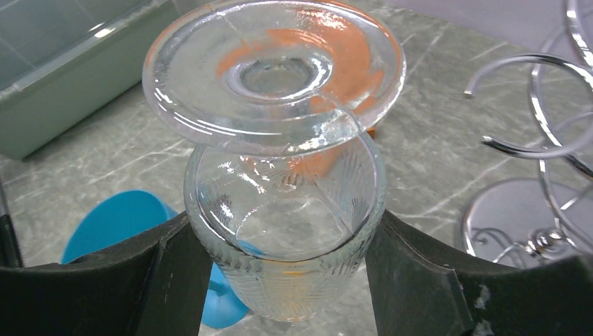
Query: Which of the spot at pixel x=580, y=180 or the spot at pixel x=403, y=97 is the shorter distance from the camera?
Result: the spot at pixel x=580, y=180
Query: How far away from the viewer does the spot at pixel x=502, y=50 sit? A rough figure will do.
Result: 44 cm
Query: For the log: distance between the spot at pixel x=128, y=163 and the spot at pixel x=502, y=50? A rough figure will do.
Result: 59 cm
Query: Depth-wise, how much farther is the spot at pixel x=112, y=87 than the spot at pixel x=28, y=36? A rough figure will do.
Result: 11 cm
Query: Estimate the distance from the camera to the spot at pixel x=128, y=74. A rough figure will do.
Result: 54 cm
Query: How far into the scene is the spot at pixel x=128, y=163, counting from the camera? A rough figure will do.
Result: 47 cm
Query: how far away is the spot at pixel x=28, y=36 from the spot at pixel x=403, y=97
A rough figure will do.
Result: 54 cm
